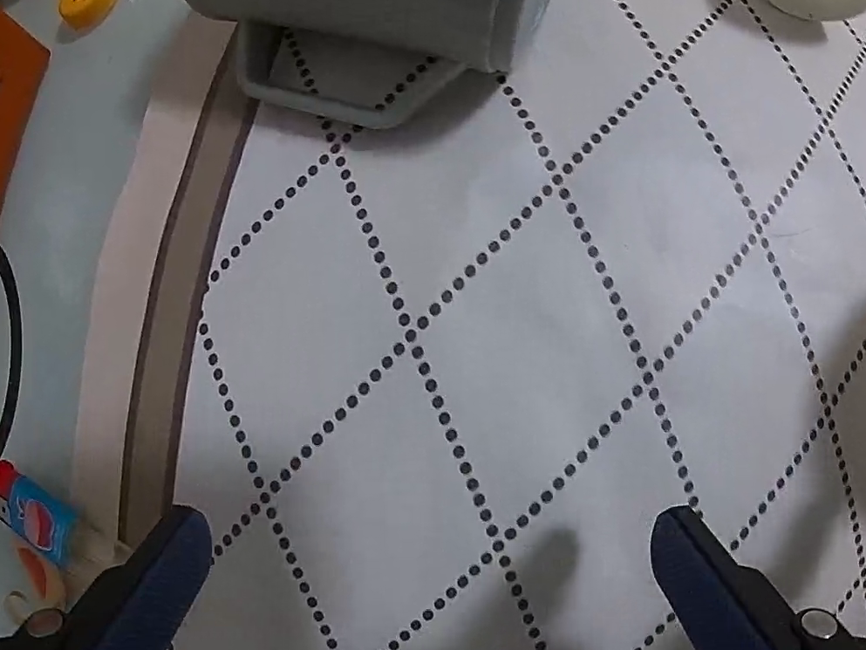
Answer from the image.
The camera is 14.3 centimeters above the table.
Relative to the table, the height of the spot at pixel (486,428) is 0.0 centimeters.
